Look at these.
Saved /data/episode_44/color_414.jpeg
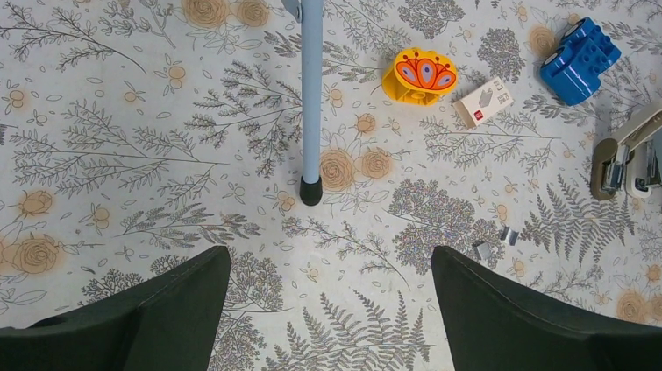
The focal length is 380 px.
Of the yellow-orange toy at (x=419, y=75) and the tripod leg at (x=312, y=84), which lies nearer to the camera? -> The tripod leg
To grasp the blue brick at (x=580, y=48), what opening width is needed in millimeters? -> Around 59 millimetres
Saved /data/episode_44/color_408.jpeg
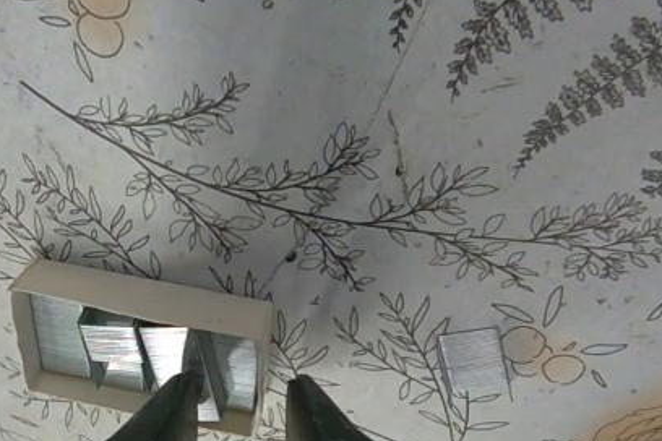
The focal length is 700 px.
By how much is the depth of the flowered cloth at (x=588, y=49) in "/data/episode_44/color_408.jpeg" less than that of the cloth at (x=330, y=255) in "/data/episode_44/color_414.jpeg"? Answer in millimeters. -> 225 millimetres
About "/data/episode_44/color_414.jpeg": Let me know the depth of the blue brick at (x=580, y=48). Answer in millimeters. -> Around 389 millimetres
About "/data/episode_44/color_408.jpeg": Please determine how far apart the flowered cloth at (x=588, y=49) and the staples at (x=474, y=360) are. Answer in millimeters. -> Around 65 millimetres
